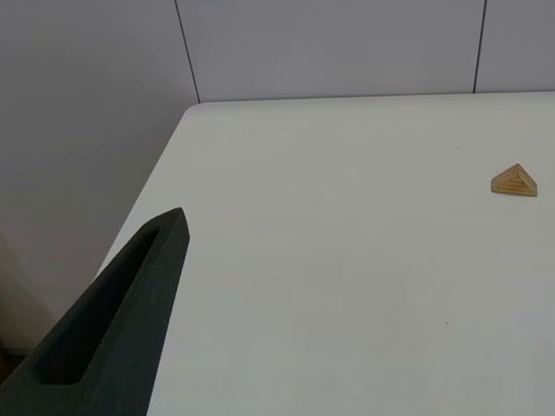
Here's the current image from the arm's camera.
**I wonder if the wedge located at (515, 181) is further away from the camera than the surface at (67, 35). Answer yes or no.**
no

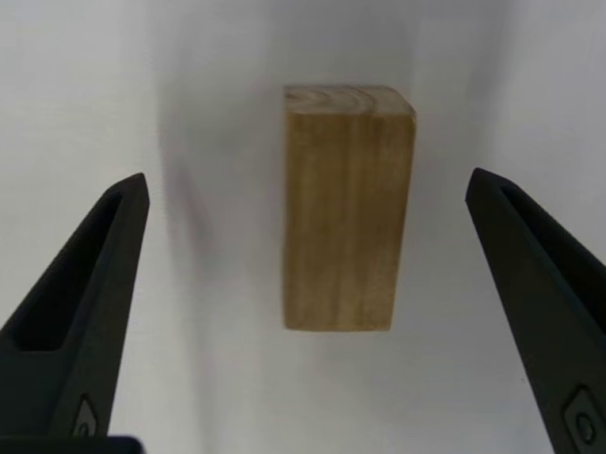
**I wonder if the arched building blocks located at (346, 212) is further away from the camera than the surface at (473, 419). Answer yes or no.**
no

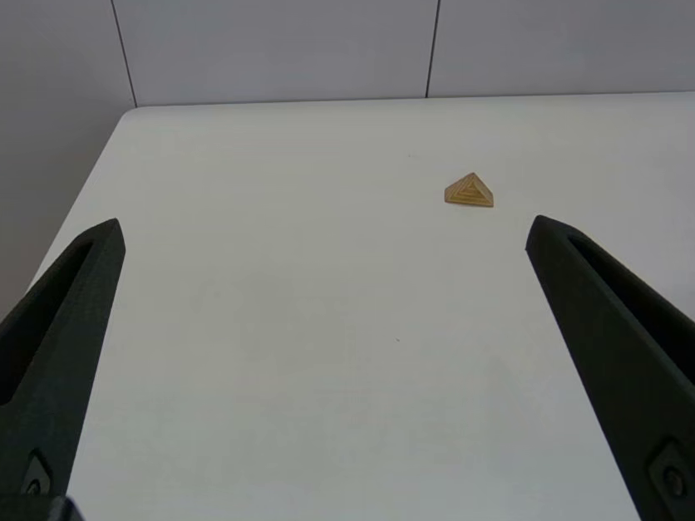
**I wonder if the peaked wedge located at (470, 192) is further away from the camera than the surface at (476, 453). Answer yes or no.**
yes

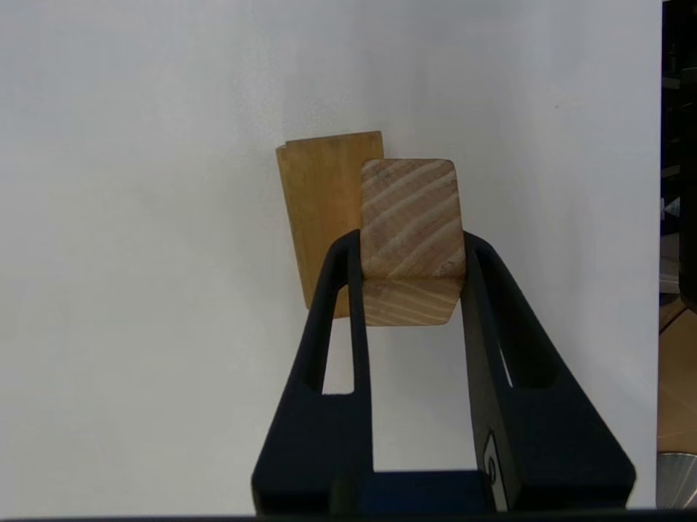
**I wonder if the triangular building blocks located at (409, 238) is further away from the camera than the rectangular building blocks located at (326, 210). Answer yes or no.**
no

